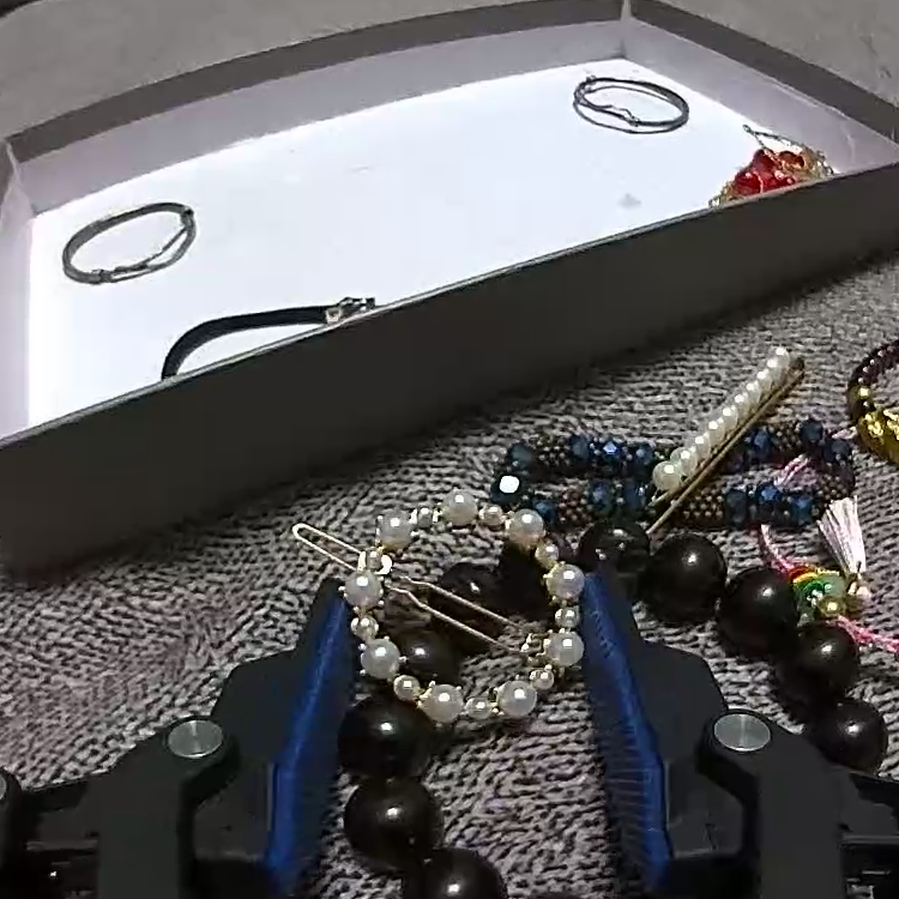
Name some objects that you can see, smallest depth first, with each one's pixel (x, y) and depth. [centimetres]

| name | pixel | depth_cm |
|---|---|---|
| black bead bracelet | [760, 614] | 11.2 |
| red bead jewelry | [778, 162] | 23.6 |
| black cord bracelet | [586, 103] | 27.9 |

